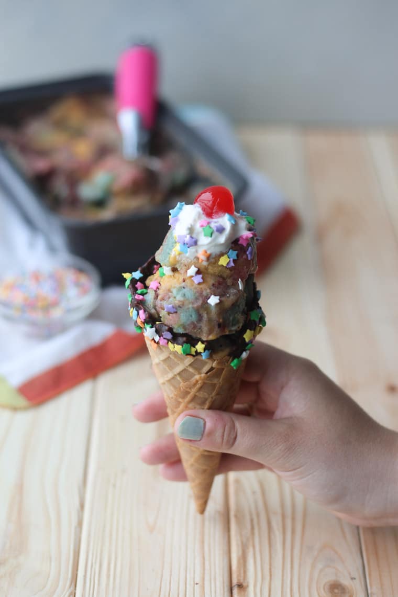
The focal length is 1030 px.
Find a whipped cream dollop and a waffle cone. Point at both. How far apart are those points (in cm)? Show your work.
Whipped cream dollop: at (203, 234), depth ≈ 52.5 cm
Waffle cone: at (194, 395), depth ≈ 57.6 cm
Gap across the image ≈ 8.7 cm
Depth gap = 57.6 − 52.5 = 5.1 cm
Straight-line distance = √(gap across the image² + depth gap²) = √(8.7² + 5.1²) = 10.1 cm
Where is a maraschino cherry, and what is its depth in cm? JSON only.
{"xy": [215, 201], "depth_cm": 53.2}
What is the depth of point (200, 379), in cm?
56.2
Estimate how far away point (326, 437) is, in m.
0.585
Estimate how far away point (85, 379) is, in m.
0.755
